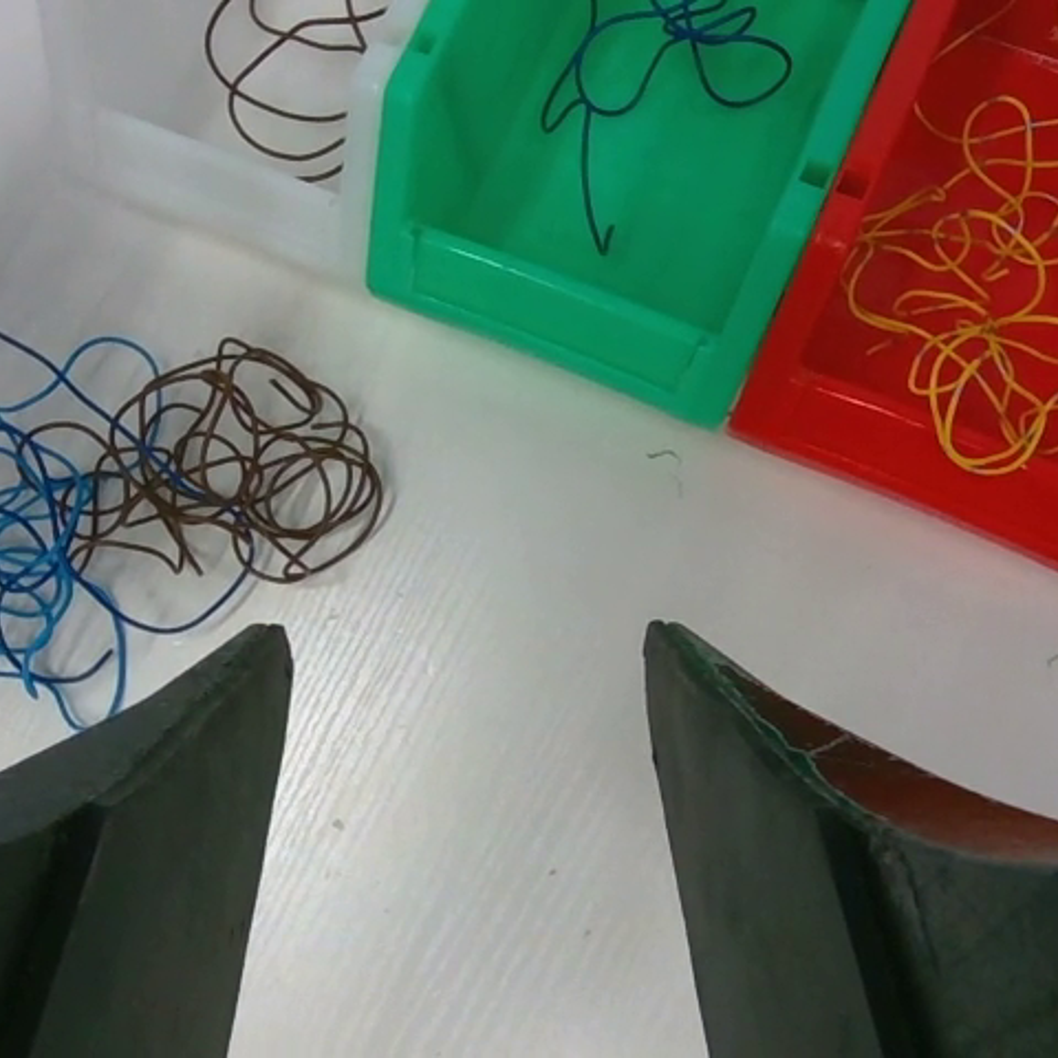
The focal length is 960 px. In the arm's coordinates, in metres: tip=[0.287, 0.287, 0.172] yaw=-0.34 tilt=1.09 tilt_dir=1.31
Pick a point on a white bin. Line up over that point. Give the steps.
White bin: pixel (162, 153)
Going straight down, the gripper lands at: (536, 684)
Gap right in the picture ≈ -0.118 m
Gap up in the picture ≈ 0.171 m
Picture right, in the arm's axes = (cos(yaw), sin(yaw)) = (cos(-0.34), sin(-0.34)) = (0.943, -0.333)
Picture up, in the arm's axes = (-sin(yaw), cos(yaw)) = (0.333, 0.943)
Move = gap right × picture right + gap up × picture up = -0.118 × (0.943, -0.333) + 0.171 × (0.333, 0.943) = (-0.054, 0.201) m
New position = tip + move = (0.287, 0.287) + (-0.054, 0.201) = (0.233, 0.488) m
Length of the move = √((-0.054)² + 0.201²) = 0.208 m
Lined up to begin with (within 0.02 m)? 0.208 ≥ 0.02, so no
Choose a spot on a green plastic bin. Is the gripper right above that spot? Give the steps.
Green plastic bin: pixel (649, 314)
Going straight down, the gripper lands at: (536, 684)
Gap right in the picture ≈ 0.037 m
Gap up in the picture ≈ 0.103 m
Picture right, in the arm's axes = (cos(yaw), sin(yaw)) = (cos(-0.34), sin(-0.34)) = (0.943, -0.333)
Picture up, in the arm's axes = (-sin(yaw), cos(yaw)) = (0.333, 0.943)
Move = gap right × picture right + gap up × picture up = 0.037 × (0.943, -0.333) + 0.103 × (0.333, 0.943) = (0.069, 0.085) m
New position = tip + move = (0.287, 0.287) + (0.069, 0.085) = (0.356, 0.372) m
Length of the move = √(0.069² + 0.085²) = 0.109 m
Lined up (within 0.02 m)? 0.109 ≥ 0.02, so no
